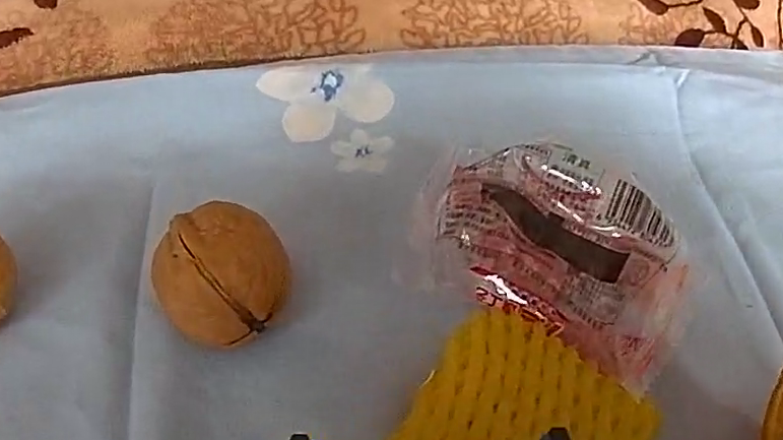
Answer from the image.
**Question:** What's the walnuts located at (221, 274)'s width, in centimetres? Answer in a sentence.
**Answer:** The true width of the walnuts located at (221, 274) is 4 cm.

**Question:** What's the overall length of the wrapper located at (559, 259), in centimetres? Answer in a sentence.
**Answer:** Measured along its longest side, the wrapper located at (559, 259) is about 8 cm.

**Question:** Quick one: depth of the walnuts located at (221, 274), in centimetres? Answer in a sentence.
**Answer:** The walnuts located at (221, 274) lies at roughly 14 cm from the camera.

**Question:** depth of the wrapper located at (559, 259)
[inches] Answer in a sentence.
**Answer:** The depth of the wrapper located at (559, 259) is 7 in.

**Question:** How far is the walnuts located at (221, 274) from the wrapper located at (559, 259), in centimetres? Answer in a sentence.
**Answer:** A string stretched from the walnuts located at (221, 274) to the wrapper located at (559, 259) would measure 9 cm.

